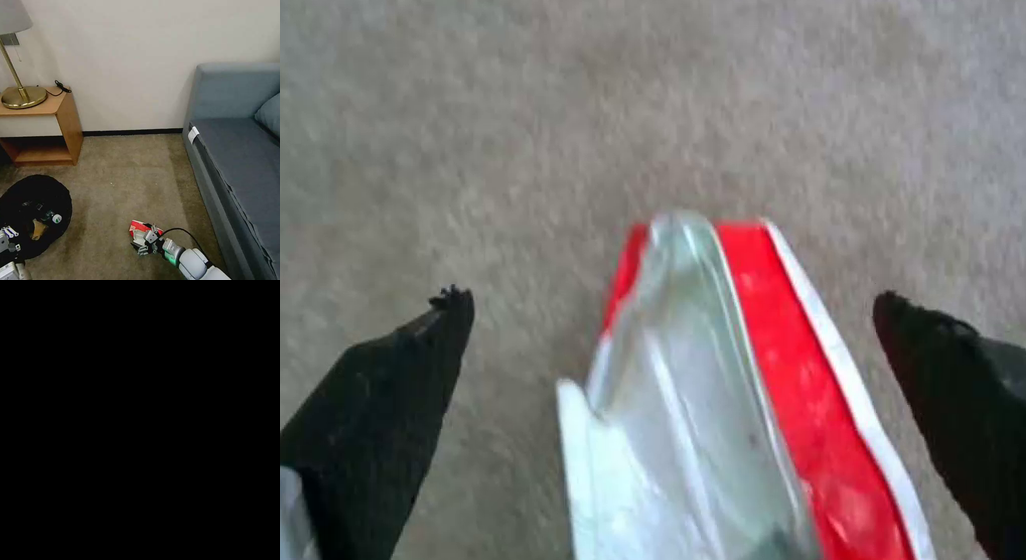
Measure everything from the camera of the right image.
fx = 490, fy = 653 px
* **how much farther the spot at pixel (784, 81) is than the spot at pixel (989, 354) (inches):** 7
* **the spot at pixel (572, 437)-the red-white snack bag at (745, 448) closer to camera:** red-white snack bag at (745, 448)
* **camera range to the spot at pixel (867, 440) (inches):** 6
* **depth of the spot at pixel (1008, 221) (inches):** 10
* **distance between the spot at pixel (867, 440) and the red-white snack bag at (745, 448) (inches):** 2
